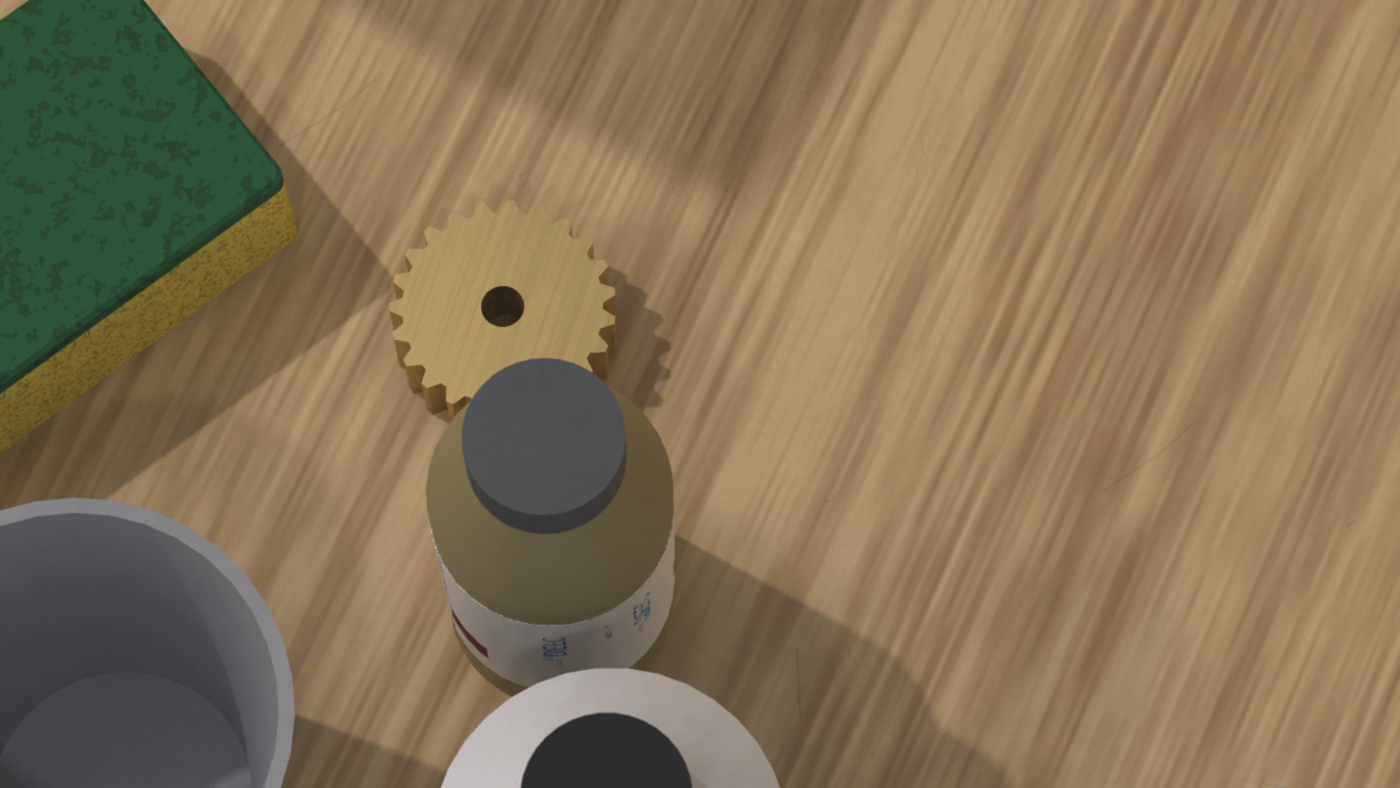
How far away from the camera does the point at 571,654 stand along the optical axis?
0.778 m

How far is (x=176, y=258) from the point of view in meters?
0.813

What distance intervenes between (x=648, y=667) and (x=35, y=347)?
143 millimetres

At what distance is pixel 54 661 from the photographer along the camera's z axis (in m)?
0.807

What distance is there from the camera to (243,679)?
78.3 cm

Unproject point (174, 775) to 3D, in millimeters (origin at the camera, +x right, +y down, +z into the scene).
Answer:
(-109, 79, 813)

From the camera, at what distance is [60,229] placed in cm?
81.4

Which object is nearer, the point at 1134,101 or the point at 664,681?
the point at 664,681

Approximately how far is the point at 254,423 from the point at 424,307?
0.151 ft

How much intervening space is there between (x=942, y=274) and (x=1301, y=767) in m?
0.131

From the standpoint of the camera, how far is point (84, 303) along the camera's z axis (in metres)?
0.809

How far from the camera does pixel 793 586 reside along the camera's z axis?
0.830 meters

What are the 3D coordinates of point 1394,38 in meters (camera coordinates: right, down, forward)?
(0.153, -0.079, 0.869)

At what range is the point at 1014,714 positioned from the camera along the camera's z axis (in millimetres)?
822

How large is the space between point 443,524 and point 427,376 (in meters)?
0.085

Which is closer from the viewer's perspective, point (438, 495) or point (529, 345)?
point (438, 495)

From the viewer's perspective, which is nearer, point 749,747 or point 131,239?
point 749,747

